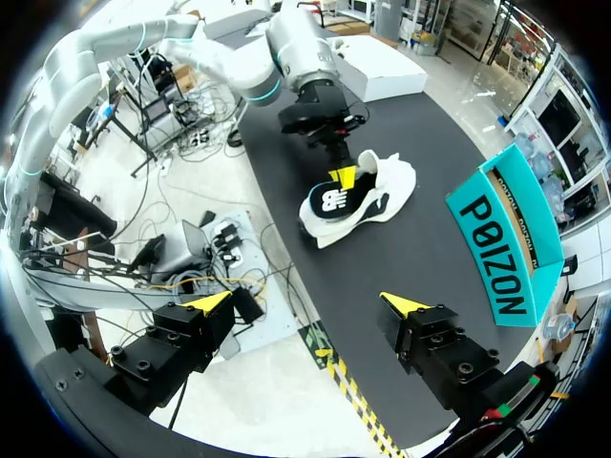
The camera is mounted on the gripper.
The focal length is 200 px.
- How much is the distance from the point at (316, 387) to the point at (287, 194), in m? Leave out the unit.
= 1.16
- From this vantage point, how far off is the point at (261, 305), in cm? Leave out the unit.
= 101
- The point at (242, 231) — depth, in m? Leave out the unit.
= 1.13
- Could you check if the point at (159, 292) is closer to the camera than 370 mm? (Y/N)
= N
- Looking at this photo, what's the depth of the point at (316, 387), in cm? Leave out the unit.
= 93
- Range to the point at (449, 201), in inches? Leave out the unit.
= 16
